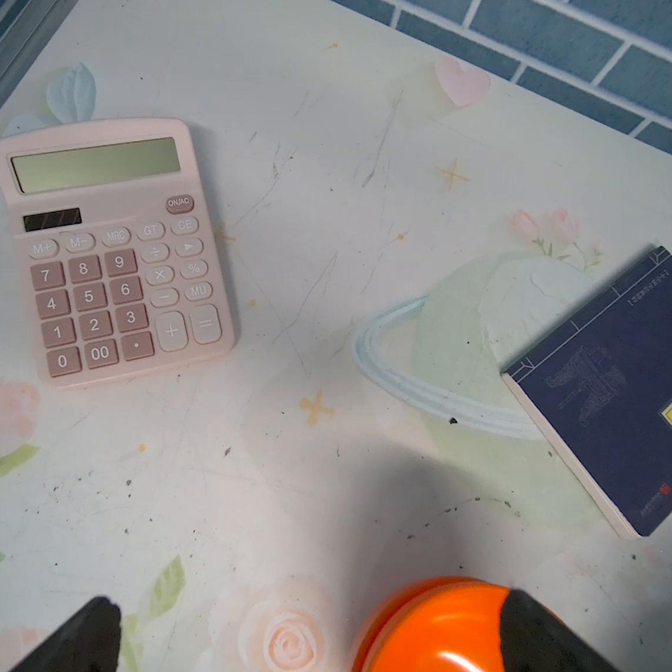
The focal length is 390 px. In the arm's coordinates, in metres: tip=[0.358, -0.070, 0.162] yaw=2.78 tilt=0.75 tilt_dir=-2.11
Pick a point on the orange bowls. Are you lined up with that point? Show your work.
Orange bowls: at (427, 644)
Where the gripper would land if lowered straight down: (270, 526)
Gap right in the picture ≈ 0.080 m
Gap up in the picture ≈ -0.053 m
Picture right, in the arm's axes = (cos(yaw), sin(yaw)) = (cos(2.78), sin(2.78)) = (-0.935, 0.354)
Picture up, in the arm's axes = (-sin(yaw), cos(yaw)) = (-0.354, -0.935)
Move = gap right × picture right + gap up × picture up = 0.080 × (-0.935, 0.354) + (-0.053) × (-0.354, -0.935) = (-0.056, 0.078) m
Goal = tip + move = (0.358, -0.070) + (-0.056, 0.078) = (0.302, 0.008) m
Length of the move = √((-0.056)² + 0.078²) = 0.096 m
Lined up (within 0.02 m)? 0.096 ≥ 0.02, so no
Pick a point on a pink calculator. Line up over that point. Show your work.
Pink calculator: at (110, 249)
Where the gripper would land if lowered straight down: (270, 526)
Gap right in the picture ≈ -0.104 m
Gap up in the picture ≈ 0.154 m
Picture right, in the arm's axes = (cos(yaw), sin(yaw)) = (cos(2.78), sin(2.78)) = (-0.935, 0.354)
Picture up, in the arm's axes = (-sin(yaw), cos(yaw)) = (-0.354, -0.935)
Move = gap right × picture right + gap up × picture up = -0.104 × (-0.935, 0.354) + 0.154 × (-0.354, -0.935) = (0.043, -0.181) m
Goal = tip + move = (0.358, -0.070) + (0.043, -0.181) = (0.401, -0.251) m
Length of the move = √(0.043² + (-0.181)²) = 0.186 m
Lined up before the move (within 0.02 m)? 0.186 ≥ 0.02, so no
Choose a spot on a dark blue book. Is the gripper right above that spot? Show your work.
Dark blue book: at (645, 390)
Where the gripper would land if lowered straight down: (270, 526)
Gap right in the picture ≈ 0.265 m
Gap up in the picture ≈ 0.083 m
Picture right, in the arm's axes = (cos(yaw), sin(yaw)) = (cos(2.78), sin(2.78)) = (-0.935, 0.354)
Picture up, in the arm's axes = (-sin(yaw), cos(yaw)) = (-0.354, -0.935)
Move = gap right × picture right + gap up × picture up = 0.265 × (-0.935, 0.354) + 0.083 × (-0.354, -0.935) = (-0.277, 0.016) m
Goal = tip + move = (0.358, -0.070) + (-0.277, 0.016) = (0.081, -0.054) m
Length of the move = √((-0.277)² + 0.016²) = 0.277 m
Lined up (within 0.02 m)? 0.277 ≥ 0.02, so no
